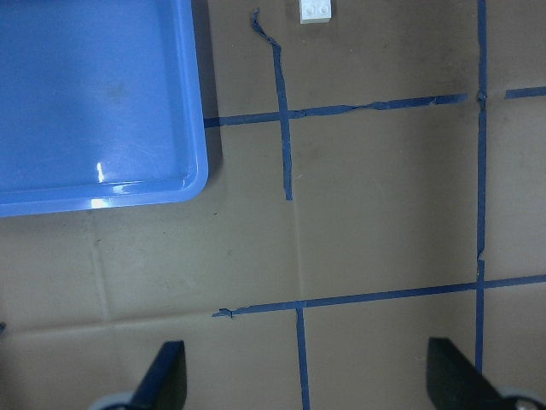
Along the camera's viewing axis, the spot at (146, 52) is 45 centimetres out.
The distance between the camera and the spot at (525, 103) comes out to 47 centimetres.
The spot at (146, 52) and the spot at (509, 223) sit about 49 centimetres from each other.
